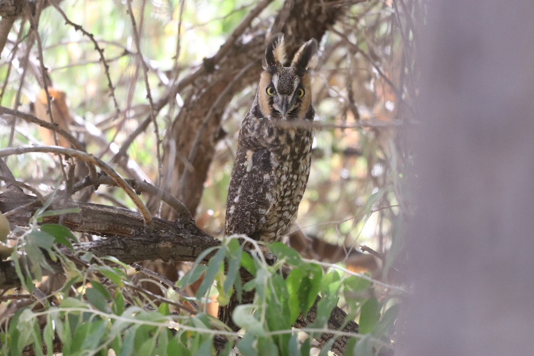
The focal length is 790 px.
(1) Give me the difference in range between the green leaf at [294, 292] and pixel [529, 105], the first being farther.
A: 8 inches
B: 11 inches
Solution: A
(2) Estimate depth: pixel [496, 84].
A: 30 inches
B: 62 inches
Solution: A
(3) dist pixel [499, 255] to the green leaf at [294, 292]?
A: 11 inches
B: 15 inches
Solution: A
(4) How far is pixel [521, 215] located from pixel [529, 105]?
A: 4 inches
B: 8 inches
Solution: A
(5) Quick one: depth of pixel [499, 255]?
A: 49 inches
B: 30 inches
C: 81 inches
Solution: B
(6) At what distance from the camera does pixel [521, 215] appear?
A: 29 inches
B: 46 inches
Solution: A
